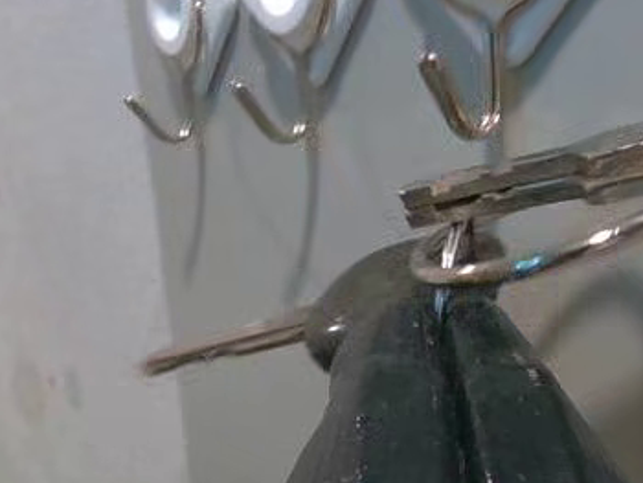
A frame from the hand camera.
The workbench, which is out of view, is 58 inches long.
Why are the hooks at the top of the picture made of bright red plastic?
They are silver-coloured metal, not red plastic.

Is the camera more than 20 centimetres away from point (572, 52)? Reply YES or NO.
NO

From where this photo was taken, how far away is the keys at pixel (568, 177), in cm? No need to be exact. Spell it out.
ten centimetres

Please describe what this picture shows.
Dark gripper fingers hold what appears to be a key on a metal ring, in front of a pale surface with a row of metal hooks.

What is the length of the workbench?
The workbench is 58 inches long.

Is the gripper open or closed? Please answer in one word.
Closed

Find the depth of point (419, 349). Report lengths in cm. No need to be exact. Spell it out.
eight centimetres

